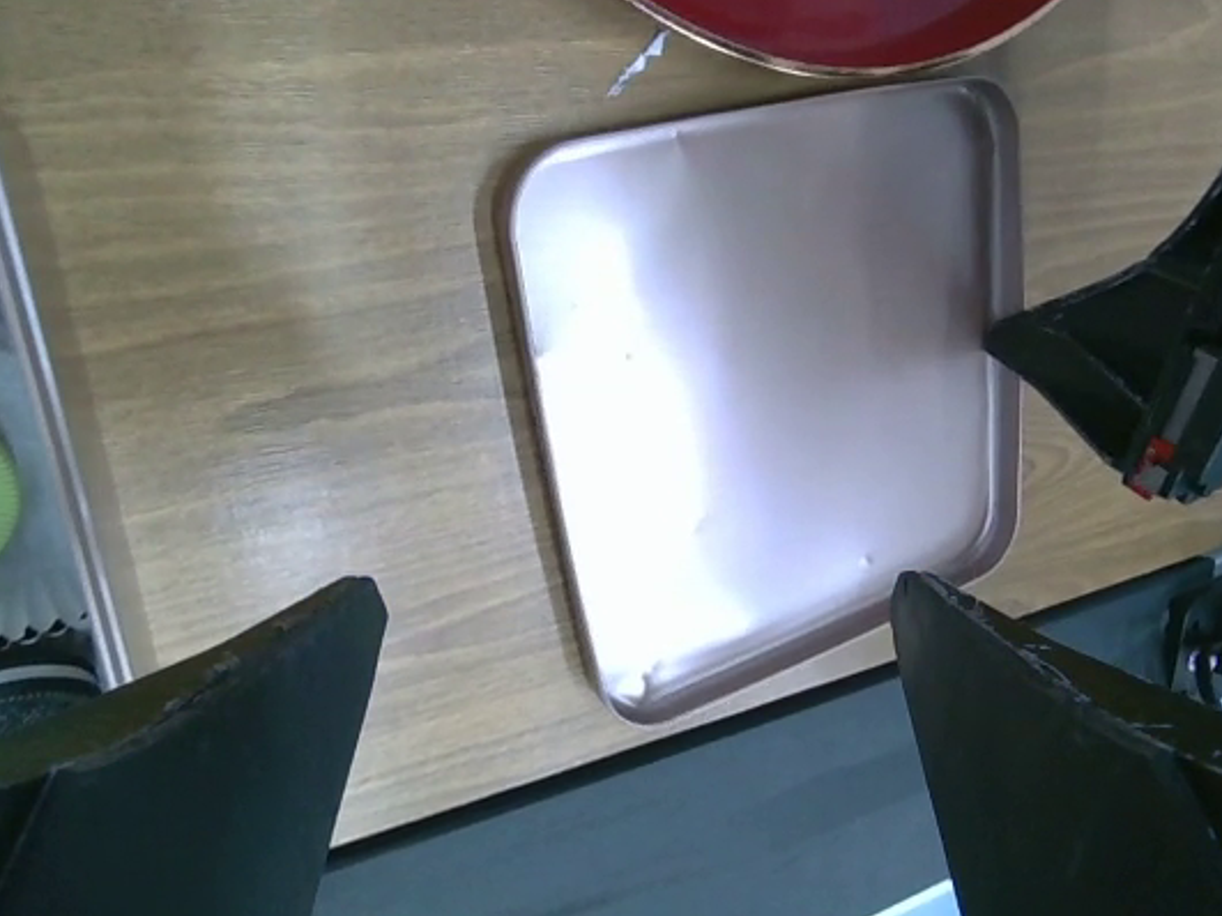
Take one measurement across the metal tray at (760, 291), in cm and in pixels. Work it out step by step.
Physical size ≈ 19.2 cm
Edges: (746, 108), (844, 640)
Size in the image = √((844 - 746)² + (640 - 108)²) = 541 px
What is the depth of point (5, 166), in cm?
19.0
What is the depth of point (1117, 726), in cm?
8.1
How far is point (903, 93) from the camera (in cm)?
28.8
